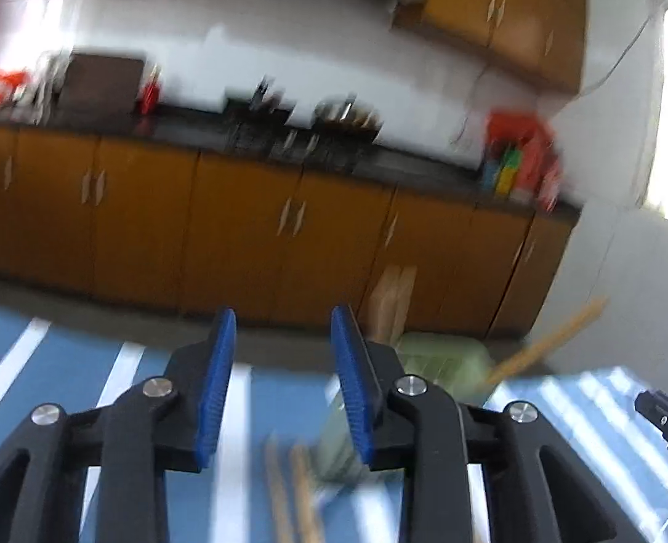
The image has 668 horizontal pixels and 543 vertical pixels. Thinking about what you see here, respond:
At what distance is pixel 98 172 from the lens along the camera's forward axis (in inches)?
45.51

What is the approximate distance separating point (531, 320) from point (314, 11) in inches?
82.81

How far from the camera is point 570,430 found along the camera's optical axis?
0.481 m

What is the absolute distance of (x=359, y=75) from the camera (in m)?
1.780

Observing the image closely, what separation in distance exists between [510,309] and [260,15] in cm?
203.9

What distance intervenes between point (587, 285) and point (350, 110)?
1543mm

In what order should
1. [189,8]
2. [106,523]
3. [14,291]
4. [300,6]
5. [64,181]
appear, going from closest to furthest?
[106,523], [64,181], [14,291], [189,8], [300,6]

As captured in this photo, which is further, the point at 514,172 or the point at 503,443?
the point at 514,172

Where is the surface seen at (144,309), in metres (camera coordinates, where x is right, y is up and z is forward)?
(-0.801, -0.180, 1.476)

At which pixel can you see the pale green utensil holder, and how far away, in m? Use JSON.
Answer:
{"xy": [433, 364], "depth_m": 0.352}

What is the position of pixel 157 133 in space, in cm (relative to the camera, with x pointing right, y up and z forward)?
(-65.9, 51.4, 124.6)

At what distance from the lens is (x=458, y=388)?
0.983 feet

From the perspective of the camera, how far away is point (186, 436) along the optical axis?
6.9 centimetres

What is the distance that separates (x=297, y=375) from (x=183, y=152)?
3.074 ft

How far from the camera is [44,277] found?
126.7 centimetres

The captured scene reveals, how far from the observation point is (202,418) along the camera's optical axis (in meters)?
0.075

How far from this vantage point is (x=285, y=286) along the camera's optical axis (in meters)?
1.549

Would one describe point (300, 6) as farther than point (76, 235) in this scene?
Yes
